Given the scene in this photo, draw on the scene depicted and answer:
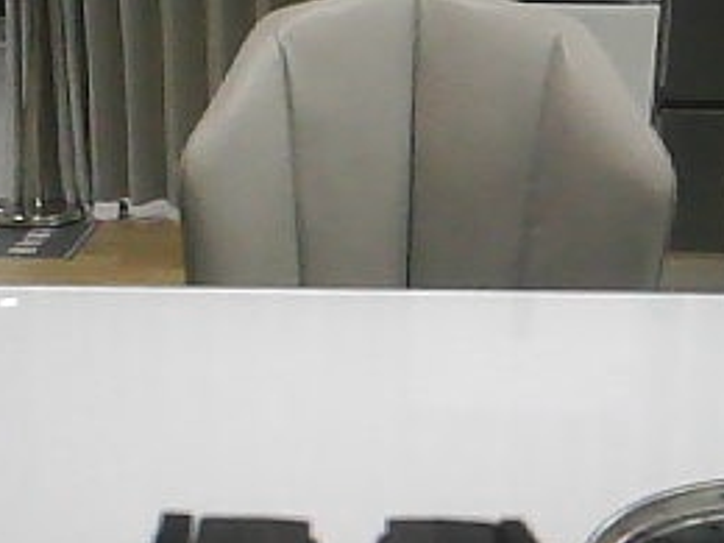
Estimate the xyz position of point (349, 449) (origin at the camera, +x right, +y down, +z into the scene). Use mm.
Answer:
(-6, 89, 680)

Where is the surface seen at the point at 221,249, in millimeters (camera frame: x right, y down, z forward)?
(-135, -21, 1302)

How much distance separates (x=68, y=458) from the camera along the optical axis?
0.667 metres

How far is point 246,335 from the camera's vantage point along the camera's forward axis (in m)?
0.845

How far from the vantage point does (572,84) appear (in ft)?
4.447

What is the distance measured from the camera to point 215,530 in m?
0.107

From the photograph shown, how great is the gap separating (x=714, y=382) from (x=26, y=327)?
417 millimetres

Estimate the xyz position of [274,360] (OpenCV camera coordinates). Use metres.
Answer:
(-0.052, 0.053, 0.804)

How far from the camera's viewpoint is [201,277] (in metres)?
1.313

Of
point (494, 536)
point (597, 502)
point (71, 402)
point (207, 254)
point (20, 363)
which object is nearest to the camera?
point (494, 536)

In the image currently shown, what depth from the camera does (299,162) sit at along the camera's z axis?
1.366 m

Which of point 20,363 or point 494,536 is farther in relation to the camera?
point 20,363

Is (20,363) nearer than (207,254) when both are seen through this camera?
Yes

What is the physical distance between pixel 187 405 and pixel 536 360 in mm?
212

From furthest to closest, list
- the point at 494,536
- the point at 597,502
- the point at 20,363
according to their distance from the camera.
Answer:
the point at 20,363 → the point at 597,502 → the point at 494,536

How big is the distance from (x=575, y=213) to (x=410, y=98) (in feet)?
0.687

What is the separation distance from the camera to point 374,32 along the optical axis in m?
1.397

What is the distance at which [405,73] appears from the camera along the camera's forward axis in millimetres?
1404

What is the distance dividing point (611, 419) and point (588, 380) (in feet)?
0.196

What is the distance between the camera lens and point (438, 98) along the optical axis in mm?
1400

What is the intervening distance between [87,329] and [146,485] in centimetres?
22.8

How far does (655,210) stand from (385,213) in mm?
274
